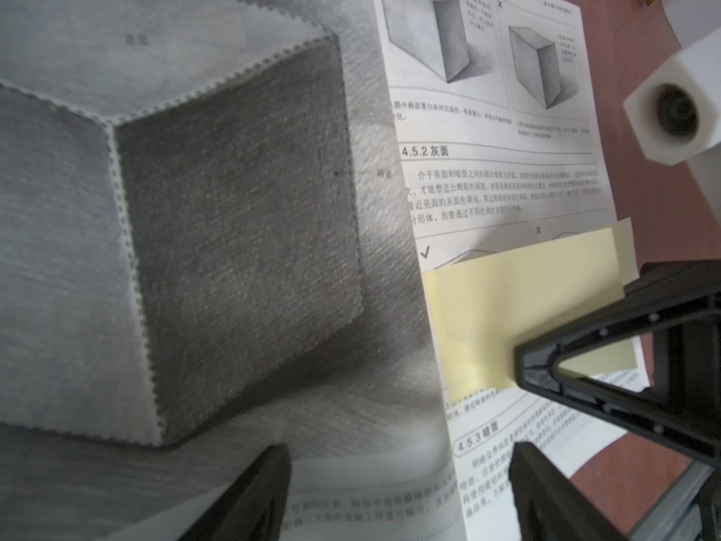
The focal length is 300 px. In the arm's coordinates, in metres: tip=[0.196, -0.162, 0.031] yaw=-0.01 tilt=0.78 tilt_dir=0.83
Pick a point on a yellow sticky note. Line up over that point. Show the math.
Yellow sticky note: at (550, 275)
Spot straight below the gripper: (376, 428)
Error right in the image ≈ 0.077 m
Error up in the image ≈ 0.054 m
Image right, in the arm's axes = (cos(yaw), sin(yaw)) = (cos(-0.01), sin(-0.01)) = (1.000, -0.010)
Image up, in the arm's axes = (-sin(yaw), cos(yaw)) = (0.010, 1.000)
Move = error right × image right + error up × image up = 0.077 × (1.000, -0.010) + 0.054 × (0.010, 1.000) = (0.078, 0.053) m
New position = tip + move = (0.196, -0.162) + (0.078, 0.053) = (0.274, -0.109) m
Distance to move = √(0.078² + 0.053²) = 0.094 m
Already lined up (within 0.02 m)? 0.094 ≥ 0.02, so no
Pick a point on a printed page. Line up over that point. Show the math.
Printed page: at (492, 103)
Spot straight below the gripper: (376, 428)
Error right in the image ≈ 0.068 m
Error up in the image ≈ 0.139 m
Image right, in the arm's axes = (cos(yaw), sin(yaw)) = (cos(-0.01), sin(-0.01)) = (1.000, -0.010)
Image up, in the arm's axes = (-sin(yaw), cos(yaw)) = (0.010, 1.000)
Move = error right × image right + error up × image up = 0.068 × (1.000, -0.010) + 0.139 × (0.010, 1.000) = (0.069, 0.138) m
New position = tip + move = (0.196, -0.162) + (0.069, 0.138) = (0.265, -0.024) m
Distance to move = √(0.069² + 0.138²) = 0.154 m
Already lined up (within 0.02 m)? 0.154 ≥ 0.02, so no
